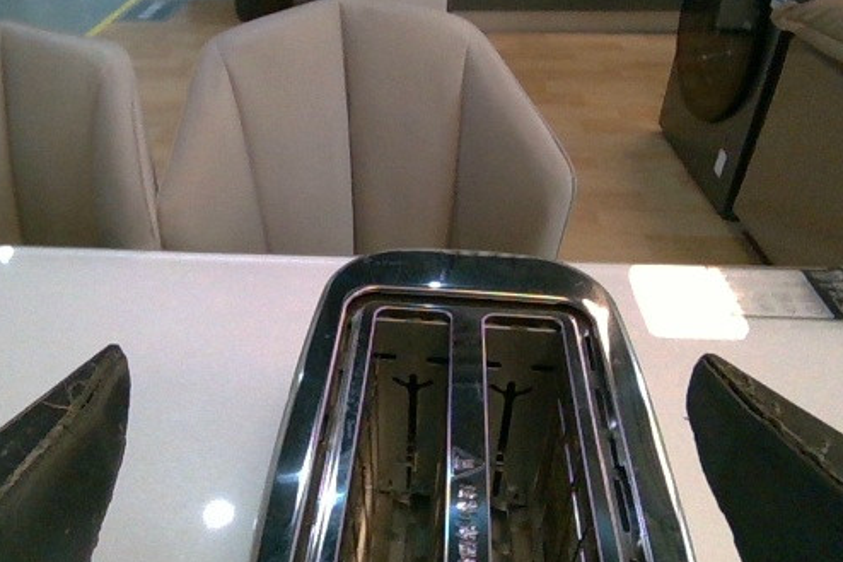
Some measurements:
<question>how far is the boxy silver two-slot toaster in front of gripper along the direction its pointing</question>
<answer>10.8 cm.</answer>
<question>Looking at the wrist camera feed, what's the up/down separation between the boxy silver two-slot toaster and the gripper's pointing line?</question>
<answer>Down by 14.6 cm.</answer>
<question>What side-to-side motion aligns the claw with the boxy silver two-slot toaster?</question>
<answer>Right by 3.6 cm.</answer>
